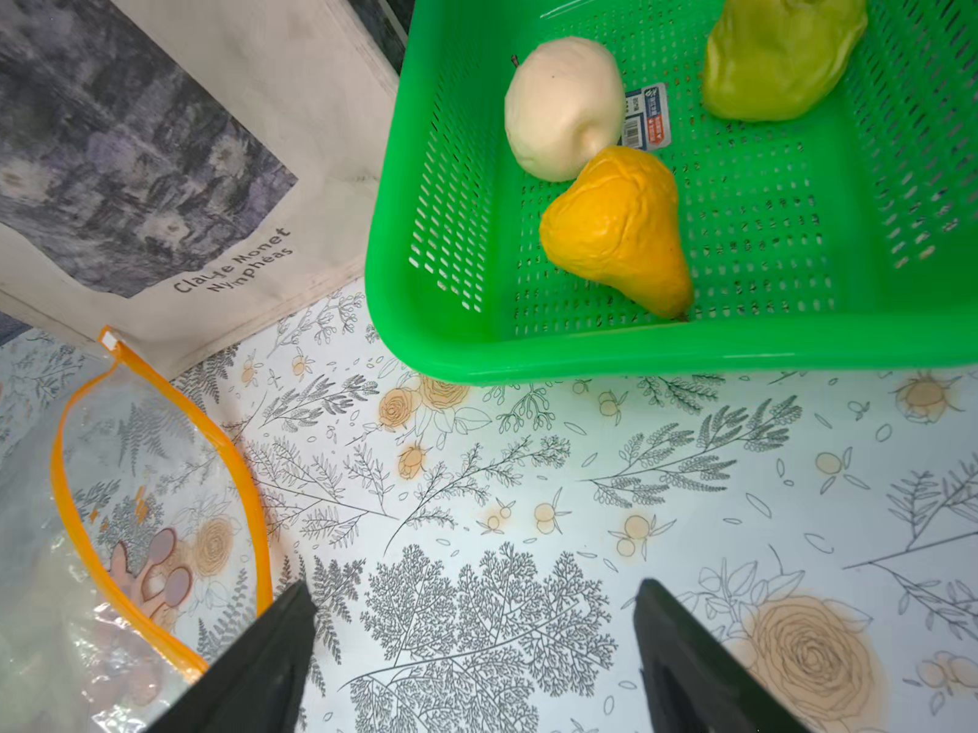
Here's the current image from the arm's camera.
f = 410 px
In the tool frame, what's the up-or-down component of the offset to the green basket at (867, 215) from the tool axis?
2.4 inches up
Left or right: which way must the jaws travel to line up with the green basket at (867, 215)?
right
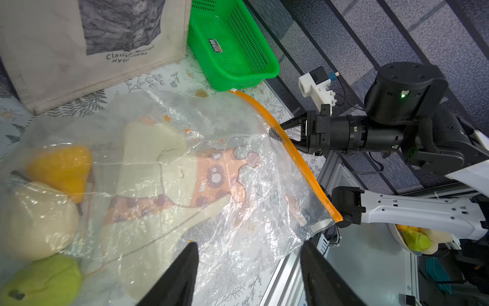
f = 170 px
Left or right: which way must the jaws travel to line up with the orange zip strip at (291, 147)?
right
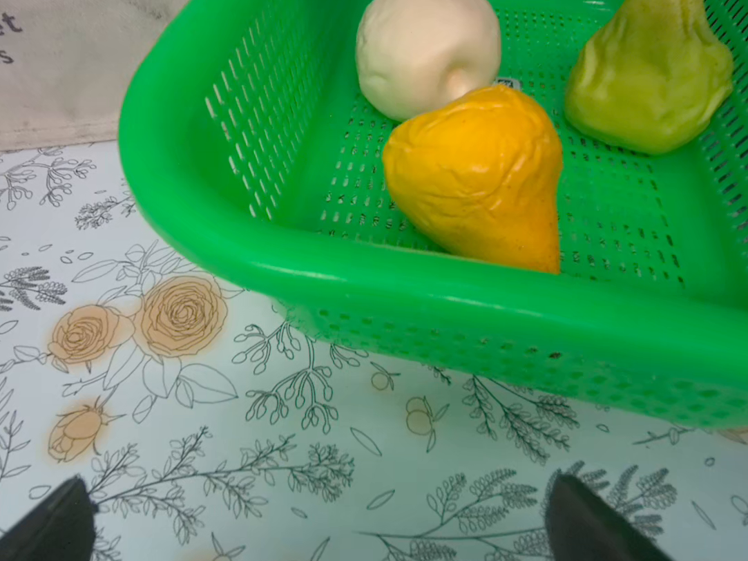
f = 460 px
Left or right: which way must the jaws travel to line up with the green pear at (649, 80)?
right
